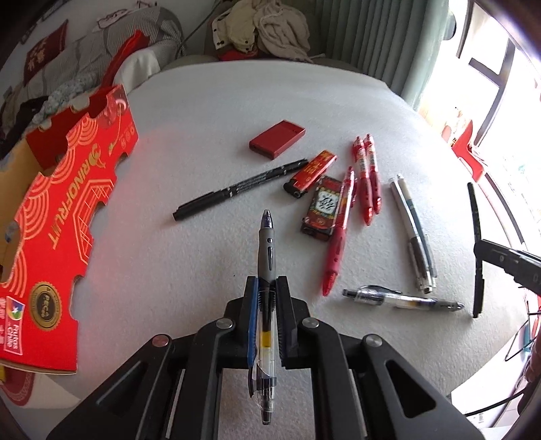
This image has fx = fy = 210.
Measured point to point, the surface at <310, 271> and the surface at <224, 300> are 6.5 cm apart.
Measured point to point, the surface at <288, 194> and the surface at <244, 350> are 14.2 cm apart.
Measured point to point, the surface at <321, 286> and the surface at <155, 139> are 27.1 cm apart.
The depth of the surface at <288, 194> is 18.4 cm.
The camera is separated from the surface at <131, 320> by 12.3 cm.
